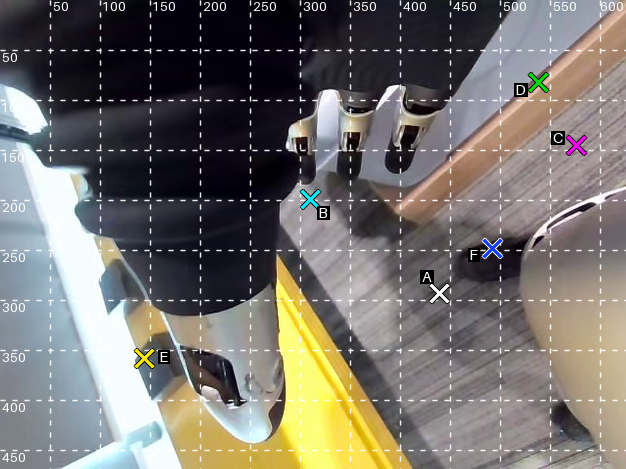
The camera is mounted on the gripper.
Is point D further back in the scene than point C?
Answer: no
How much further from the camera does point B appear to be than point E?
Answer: about 12cm
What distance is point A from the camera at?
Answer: about 58cm
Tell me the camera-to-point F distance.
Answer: about 52cm
